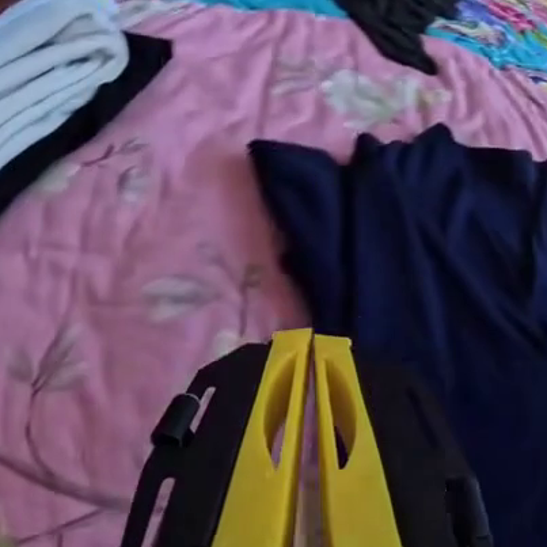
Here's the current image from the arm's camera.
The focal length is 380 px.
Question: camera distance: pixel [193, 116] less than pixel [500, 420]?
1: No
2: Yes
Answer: 1

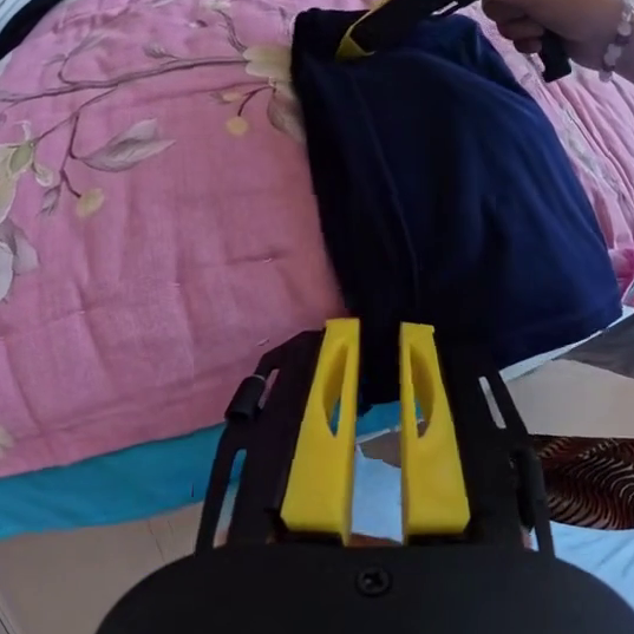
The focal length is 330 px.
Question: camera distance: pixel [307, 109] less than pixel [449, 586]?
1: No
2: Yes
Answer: 1

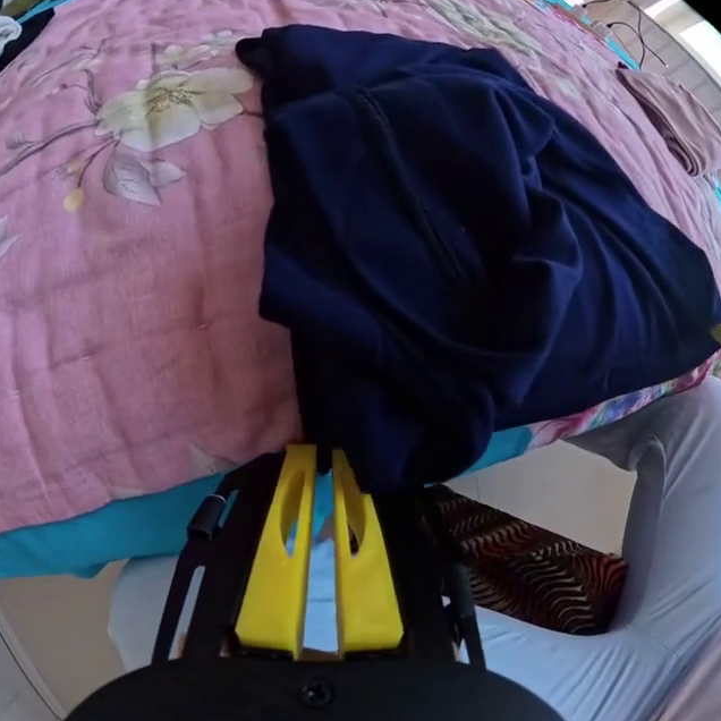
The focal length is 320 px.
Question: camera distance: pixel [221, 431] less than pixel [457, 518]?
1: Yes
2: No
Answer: 1

